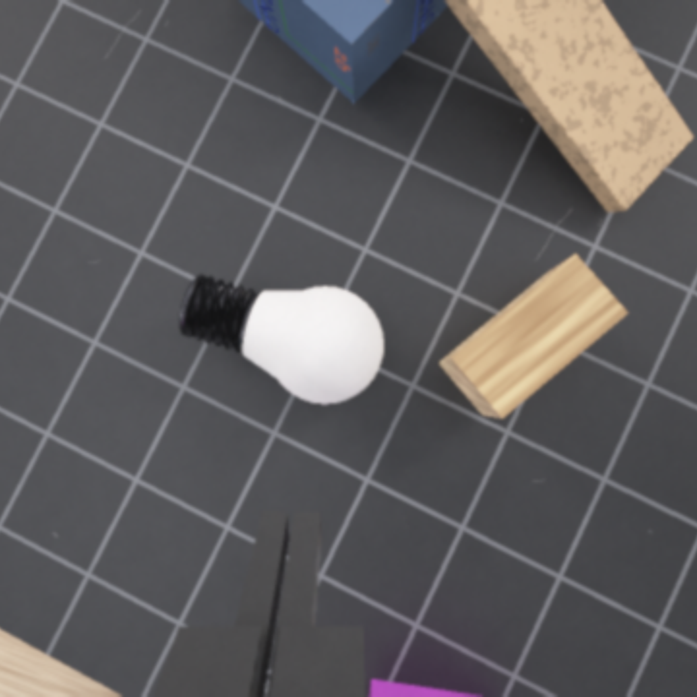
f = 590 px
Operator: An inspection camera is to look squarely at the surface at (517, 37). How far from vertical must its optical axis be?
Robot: 21 deg.
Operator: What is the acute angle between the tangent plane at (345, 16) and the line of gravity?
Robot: 90 deg.
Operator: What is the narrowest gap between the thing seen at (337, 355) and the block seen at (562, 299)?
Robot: 0.9 inches.
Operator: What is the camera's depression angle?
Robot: 85 deg.
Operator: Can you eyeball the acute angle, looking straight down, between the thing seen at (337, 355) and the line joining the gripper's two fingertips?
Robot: 17 deg.
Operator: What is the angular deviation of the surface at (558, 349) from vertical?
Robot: 90 deg.
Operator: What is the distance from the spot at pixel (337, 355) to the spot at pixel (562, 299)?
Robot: 3.3 inches.
